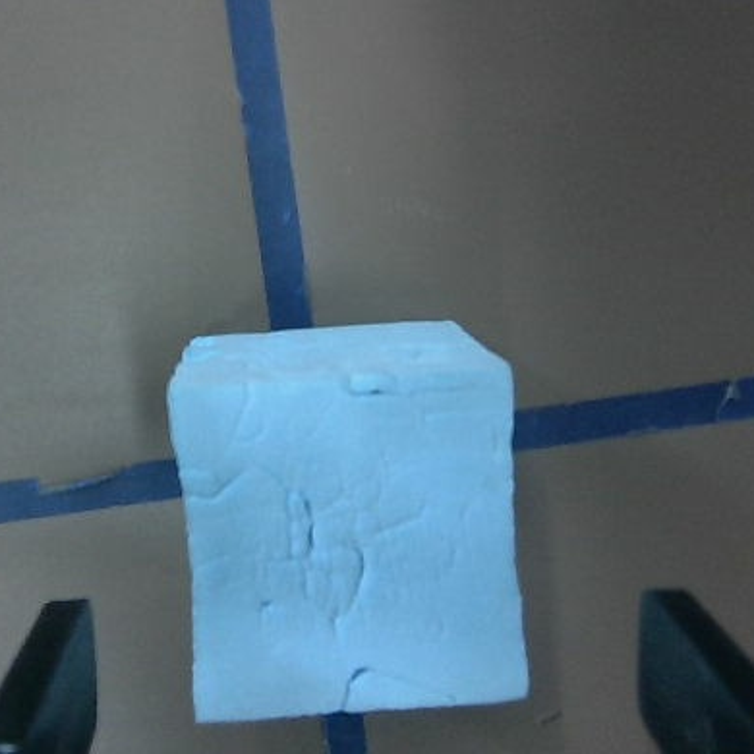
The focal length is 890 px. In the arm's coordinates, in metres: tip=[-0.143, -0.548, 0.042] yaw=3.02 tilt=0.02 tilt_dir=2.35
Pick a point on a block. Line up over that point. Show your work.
Block: pixel (345, 453)
Spot straight below the gripper: (360, 614)
Error right in the image ≈ -0.003 m
Error up in the image ≈ 0.032 m
Image right, in the arm's axes = (cos(yaw), sin(yaw)) = (cos(3.02), sin(3.02)) = (-0.993, 0.121)
Image up, in the arm's axes = (-sin(yaw), cos(yaw)) = (-0.121, -0.993)
Move = error right × image right + error up × image up = -0.003 × (-0.993, 0.121) + 0.032 × (-0.121, -0.993) = (-0.001, -0.032) m
Goal = tip + move = (-0.143, -0.548) + (-0.001, -0.032) = (-0.144, -0.580) m
Length of the move = √((-0.001)² + (-0.032)²) = 0.032 m
Already lined up (within 0.02 m)? 0.032 ≥ 0.02, so no
